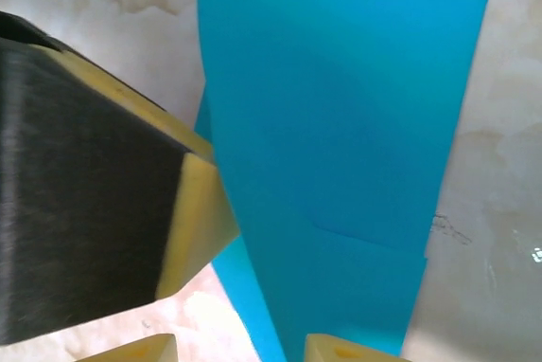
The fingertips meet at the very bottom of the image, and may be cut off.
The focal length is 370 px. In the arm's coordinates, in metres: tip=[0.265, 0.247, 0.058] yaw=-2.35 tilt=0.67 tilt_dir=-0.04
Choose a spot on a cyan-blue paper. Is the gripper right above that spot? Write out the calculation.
Cyan-blue paper: pixel (337, 78)
Spot straight below the gripper: (304, 309)
Gap right in the image ~ 0.014 m
Gap up in the image ~ 0.083 m
Image right, in the arm's axes = (cos(yaw), sin(yaw)) = (cos(-2.35), sin(-2.35)) = (-0.703, -0.711)
Image up, in the arm's axes = (-sin(yaw), cos(yaw)) = (0.711, -0.703)
Move = gap right * image right + gap up * image up = 0.014 * (-0.703, -0.711) + 0.083 * (0.711, -0.703) = (0.049, -0.068) m
New position = tip + move = (0.265, 0.247) + (0.049, -0.068) = (0.314, 0.179) m
Distance to move = sqrt(0.049**2 + (-0.068)**2) = 0.084 m
Lined up (within 0.02 m)? 0.084 >= 0.02, so no
